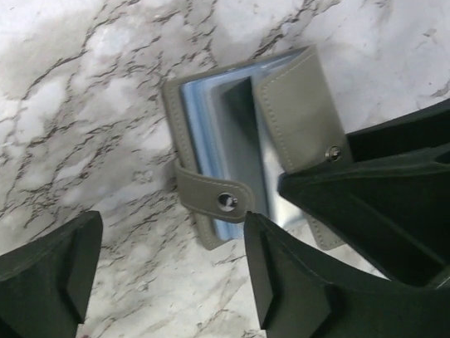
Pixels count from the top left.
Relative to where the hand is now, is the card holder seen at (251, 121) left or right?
Right, as far as I can tell.

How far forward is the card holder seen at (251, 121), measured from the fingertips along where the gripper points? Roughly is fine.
Looks like 5 centimetres.

